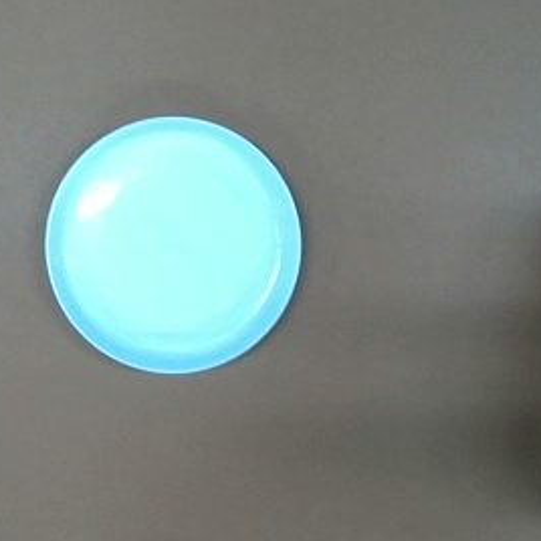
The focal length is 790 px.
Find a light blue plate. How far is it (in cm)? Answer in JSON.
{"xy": [172, 233], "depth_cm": 58.2}
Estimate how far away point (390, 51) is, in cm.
57.1
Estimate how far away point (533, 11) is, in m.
0.567
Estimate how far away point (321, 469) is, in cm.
60.9
